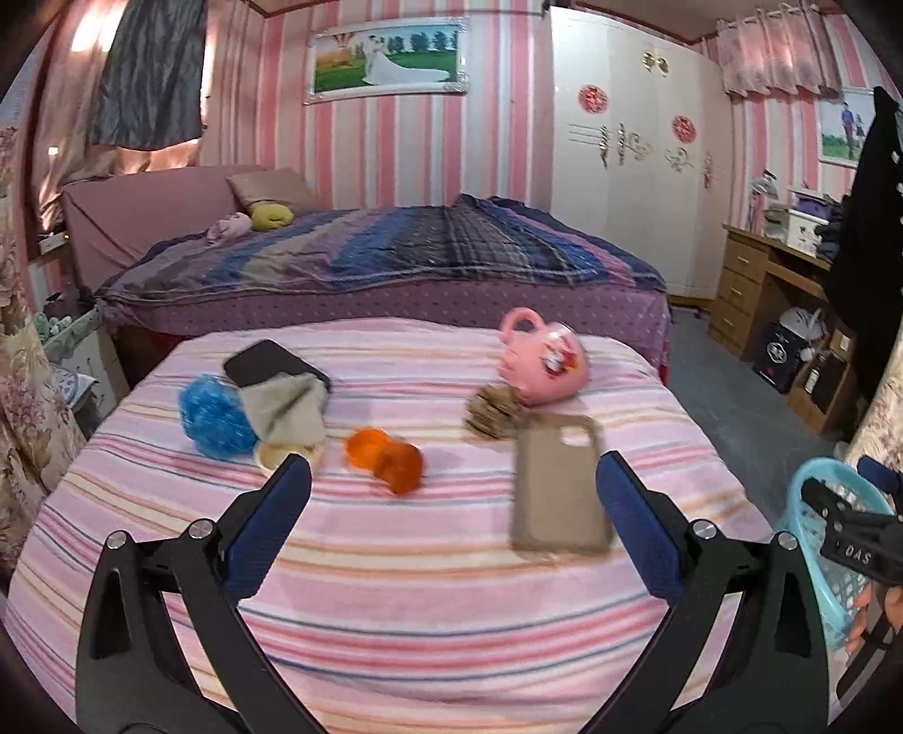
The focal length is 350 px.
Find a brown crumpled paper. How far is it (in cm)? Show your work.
Location: (491, 415)
Opposite edges: (490, 438), (498, 385)
Apparent size = √((498 - 490)² + (438 - 385)²) = 54 px
Physical size ≈ 4.8 cm
Distance = focal length × physical size / apparent size = 350 × 4.8 / 54 = 31.1 cm
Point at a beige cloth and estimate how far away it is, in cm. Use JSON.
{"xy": [285, 410], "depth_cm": 28.5}
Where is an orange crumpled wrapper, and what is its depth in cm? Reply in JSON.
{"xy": [387, 459], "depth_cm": 25.3}
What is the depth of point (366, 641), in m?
0.146
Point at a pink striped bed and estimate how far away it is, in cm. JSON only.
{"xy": [395, 565], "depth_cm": 19.6}
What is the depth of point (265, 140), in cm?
224.6
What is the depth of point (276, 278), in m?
0.877
